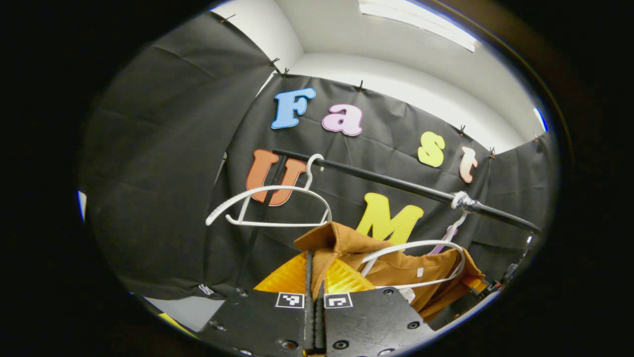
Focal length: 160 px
Distance between the black rod at pixel (396, 186) and point (441, 143) please
In inches, please. Leave out the unit.
30.2
Distance between point (357, 130) and point (204, 261) please
In inches, please. Leave out the unit.
50.9
Distance between point (401, 88) and point (334, 124) please
In inches, please. Leave out the unit.
26.6
Distance between point (247, 111) and point (288, 213) please
In inches, please. Leave out the unit.
27.6
distance from camera to the black rod at pixel (396, 186), in inches? Leave out the unit.
8.8
